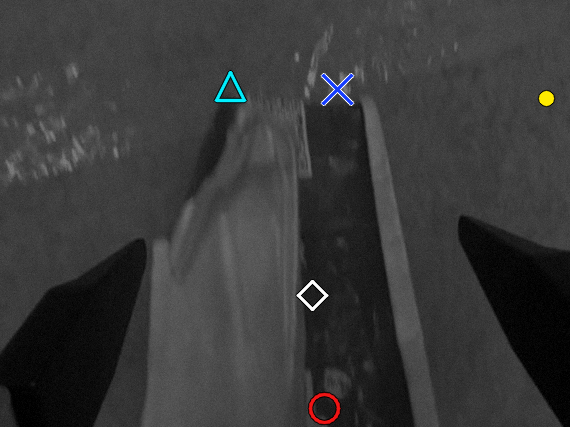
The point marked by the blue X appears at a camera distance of 0.174m.
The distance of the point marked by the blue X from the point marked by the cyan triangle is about 0.047m.
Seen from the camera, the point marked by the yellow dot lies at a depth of 0.181m.
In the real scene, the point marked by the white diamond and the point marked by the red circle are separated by 0.029m, point to point.
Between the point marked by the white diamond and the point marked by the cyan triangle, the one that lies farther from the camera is the point marked by the cyan triangle.
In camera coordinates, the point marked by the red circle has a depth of 0.136m.
